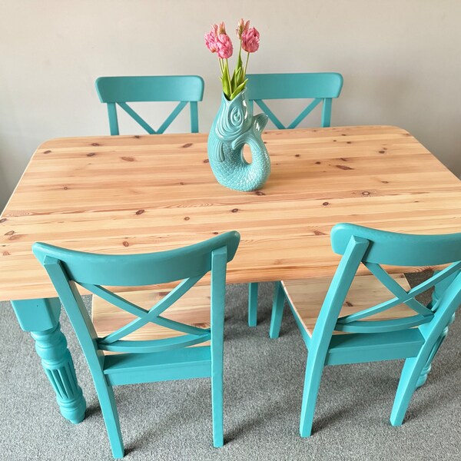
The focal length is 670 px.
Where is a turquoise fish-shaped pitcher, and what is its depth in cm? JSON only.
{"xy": [233, 144], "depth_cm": 195.1}
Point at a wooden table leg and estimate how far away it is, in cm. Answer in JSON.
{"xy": [53, 353], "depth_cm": 190.2}
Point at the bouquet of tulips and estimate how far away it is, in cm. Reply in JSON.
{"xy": [227, 51], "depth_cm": 181.2}
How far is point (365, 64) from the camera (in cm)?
281.5
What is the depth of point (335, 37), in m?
2.72
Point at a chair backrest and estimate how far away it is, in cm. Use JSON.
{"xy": [138, 276], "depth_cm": 150.9}
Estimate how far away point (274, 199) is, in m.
2.00
